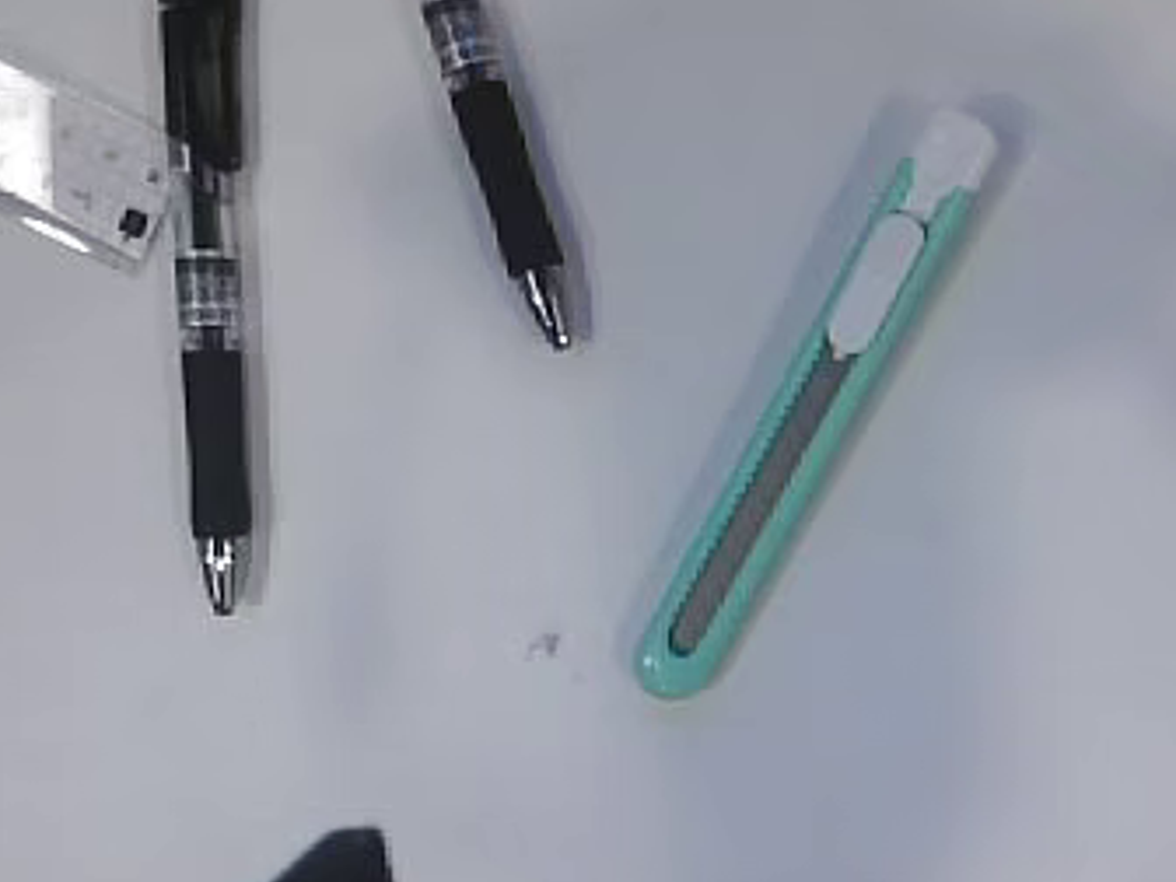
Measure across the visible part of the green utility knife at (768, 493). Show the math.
Actual size ≈ 12.7 cm
Edge pixels: (656, 695), (976, 120)
Size in the image = sqrt((976 - 656)^2 + (695 - 120)^2) = 658 px
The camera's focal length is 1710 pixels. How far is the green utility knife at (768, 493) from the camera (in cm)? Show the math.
Distance from the camera = focal length * actual size / size in the image = 1710 * 12.7 / 658 = 33.0 cm
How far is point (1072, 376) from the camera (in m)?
0.334
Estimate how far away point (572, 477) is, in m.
0.349
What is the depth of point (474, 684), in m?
0.354
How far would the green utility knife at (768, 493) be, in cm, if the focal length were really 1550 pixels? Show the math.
Distance from the camera = focal length * actual size / size in the image = 1550 * 12.7 / 658 = 29.9 cm
